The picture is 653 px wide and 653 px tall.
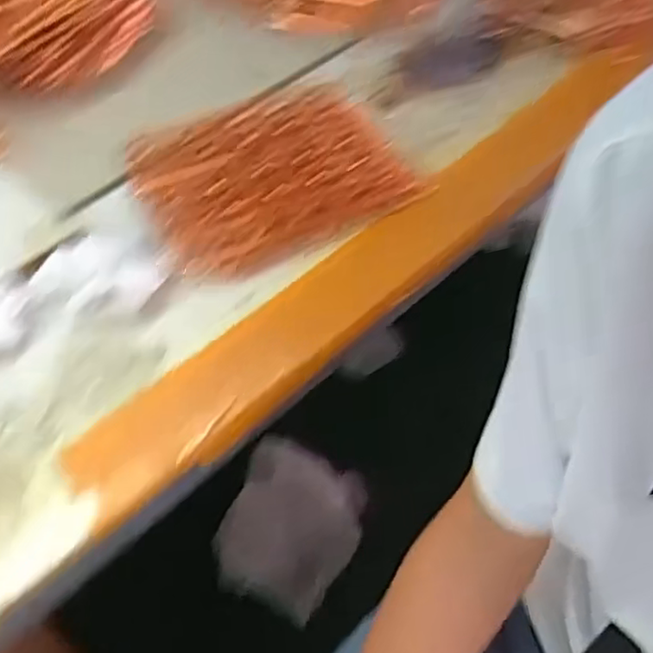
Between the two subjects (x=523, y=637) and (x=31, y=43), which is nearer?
(x=523, y=637)

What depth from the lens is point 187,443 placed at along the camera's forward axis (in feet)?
1.745

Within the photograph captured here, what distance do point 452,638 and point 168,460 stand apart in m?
0.240

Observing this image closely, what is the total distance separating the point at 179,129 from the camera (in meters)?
0.680

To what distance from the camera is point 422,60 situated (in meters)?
0.796

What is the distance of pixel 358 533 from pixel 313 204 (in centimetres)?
64.0

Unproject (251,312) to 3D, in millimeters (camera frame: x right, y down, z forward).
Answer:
(-66, -13, 605)

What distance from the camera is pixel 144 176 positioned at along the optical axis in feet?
2.138

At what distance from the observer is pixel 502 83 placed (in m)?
0.765

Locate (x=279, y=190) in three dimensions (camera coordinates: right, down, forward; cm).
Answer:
(-4.3, -12.5, 63.3)

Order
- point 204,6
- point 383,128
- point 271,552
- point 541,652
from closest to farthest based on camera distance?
point 541,652 → point 383,128 → point 204,6 → point 271,552

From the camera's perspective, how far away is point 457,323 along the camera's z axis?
1.035 m

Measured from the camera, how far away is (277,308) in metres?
0.590

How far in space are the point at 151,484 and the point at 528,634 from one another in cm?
31.0

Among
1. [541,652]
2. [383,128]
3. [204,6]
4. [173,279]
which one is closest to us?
[541,652]

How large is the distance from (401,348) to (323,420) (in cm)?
16.1

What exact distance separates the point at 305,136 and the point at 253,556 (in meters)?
0.661

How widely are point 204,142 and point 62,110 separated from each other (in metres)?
0.236

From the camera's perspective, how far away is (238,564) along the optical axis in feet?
3.392

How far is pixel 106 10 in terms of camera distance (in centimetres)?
73.6

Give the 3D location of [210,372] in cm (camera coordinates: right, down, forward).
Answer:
(-9.2, 3.6, 54.4)

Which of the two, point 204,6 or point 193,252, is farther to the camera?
point 204,6
